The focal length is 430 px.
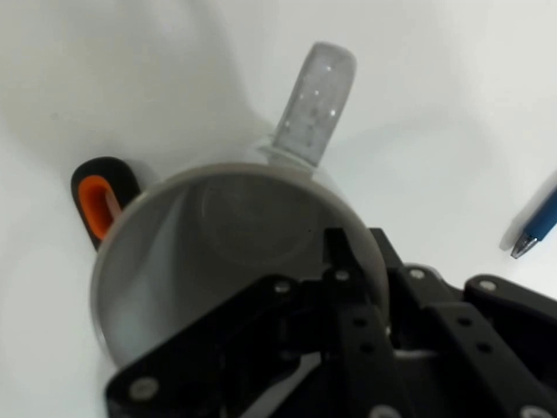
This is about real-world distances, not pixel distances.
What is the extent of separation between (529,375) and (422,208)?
188mm

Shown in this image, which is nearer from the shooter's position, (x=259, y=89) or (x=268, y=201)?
(x=268, y=201)

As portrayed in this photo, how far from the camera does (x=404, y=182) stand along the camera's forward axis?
256 millimetres

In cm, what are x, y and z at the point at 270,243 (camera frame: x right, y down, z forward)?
(-0.5, 1.8, 22.5)

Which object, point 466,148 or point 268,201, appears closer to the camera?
point 268,201

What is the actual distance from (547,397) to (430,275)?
0.185 feet

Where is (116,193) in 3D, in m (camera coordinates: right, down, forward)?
(-0.091, -0.009, 0.239)

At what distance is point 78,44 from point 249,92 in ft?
0.335

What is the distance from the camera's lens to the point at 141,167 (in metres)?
0.261

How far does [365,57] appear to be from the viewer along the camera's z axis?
24.1cm

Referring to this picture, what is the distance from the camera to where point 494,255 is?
0.265 metres

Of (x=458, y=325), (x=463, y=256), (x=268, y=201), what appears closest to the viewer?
(x=458, y=325)

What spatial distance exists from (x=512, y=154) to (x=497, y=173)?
14mm

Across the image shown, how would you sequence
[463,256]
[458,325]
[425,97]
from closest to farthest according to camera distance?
1. [458,325]
2. [425,97]
3. [463,256]

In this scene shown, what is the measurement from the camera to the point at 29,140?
0.848 feet

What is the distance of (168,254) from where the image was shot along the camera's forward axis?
18.2 centimetres

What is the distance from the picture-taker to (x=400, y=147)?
252 mm

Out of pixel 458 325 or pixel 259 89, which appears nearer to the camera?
pixel 458 325

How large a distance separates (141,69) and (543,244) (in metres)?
0.263

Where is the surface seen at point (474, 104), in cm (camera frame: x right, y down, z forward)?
(11.2, -5.9, 24.4)

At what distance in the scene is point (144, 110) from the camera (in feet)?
0.829

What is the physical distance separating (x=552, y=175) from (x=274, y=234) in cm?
16.9

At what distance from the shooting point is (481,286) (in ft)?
0.393
